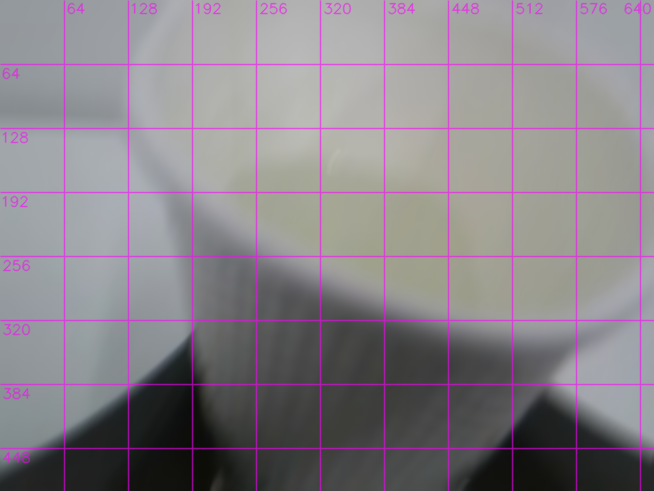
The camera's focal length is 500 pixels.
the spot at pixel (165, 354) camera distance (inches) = 6.6
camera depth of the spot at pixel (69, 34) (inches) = 9.9
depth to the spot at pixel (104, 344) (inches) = 6.5
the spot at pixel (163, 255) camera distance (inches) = 7.9
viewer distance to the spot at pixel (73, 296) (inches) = 7.0
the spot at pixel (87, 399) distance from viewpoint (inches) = 5.9
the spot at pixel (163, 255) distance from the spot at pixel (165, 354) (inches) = 1.9
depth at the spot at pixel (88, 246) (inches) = 7.8
